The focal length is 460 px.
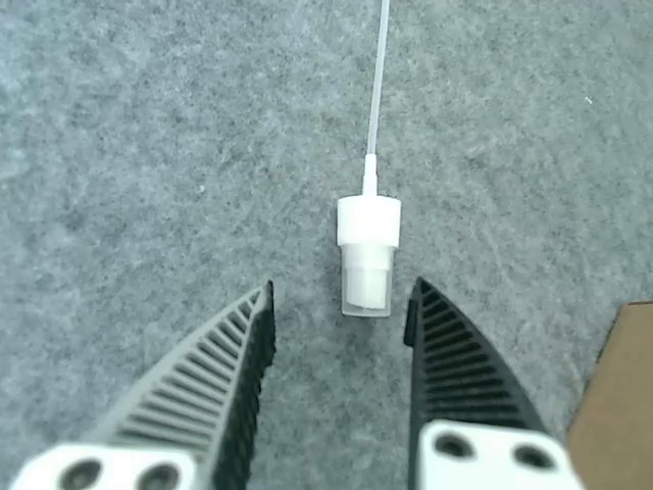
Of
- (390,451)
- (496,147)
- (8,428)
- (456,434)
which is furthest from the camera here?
(496,147)

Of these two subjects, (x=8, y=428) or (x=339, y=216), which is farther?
(x=339, y=216)

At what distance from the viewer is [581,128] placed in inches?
10.62

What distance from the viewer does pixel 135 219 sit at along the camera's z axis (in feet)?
0.503

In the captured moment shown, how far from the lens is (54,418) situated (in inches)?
5.17

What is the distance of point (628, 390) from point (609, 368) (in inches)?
0.74

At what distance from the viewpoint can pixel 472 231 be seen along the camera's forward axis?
0.215m

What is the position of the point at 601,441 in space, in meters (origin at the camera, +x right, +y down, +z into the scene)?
(0.118, 0.083, 0.197)

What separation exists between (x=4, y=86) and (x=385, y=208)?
0.131 m

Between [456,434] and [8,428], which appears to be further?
[8,428]

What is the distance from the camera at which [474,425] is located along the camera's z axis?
8.3 centimetres

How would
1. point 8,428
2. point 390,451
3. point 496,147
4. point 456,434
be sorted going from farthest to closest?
point 496,147 > point 390,451 > point 8,428 > point 456,434

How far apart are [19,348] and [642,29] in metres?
0.419

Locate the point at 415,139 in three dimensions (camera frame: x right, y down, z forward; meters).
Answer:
(0.042, -0.050, 0.214)

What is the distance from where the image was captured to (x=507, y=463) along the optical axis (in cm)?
7.1

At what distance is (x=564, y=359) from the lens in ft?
0.725

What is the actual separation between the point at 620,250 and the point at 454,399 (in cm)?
22.1

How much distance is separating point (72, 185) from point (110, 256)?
2.6 centimetres

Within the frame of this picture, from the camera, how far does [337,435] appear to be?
6.49 inches

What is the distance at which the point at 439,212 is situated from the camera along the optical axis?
210 mm

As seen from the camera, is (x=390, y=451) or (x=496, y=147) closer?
(x=390, y=451)

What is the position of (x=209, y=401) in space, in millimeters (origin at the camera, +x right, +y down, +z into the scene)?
(-23, 30, 90)

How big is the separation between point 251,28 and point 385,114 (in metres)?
0.068
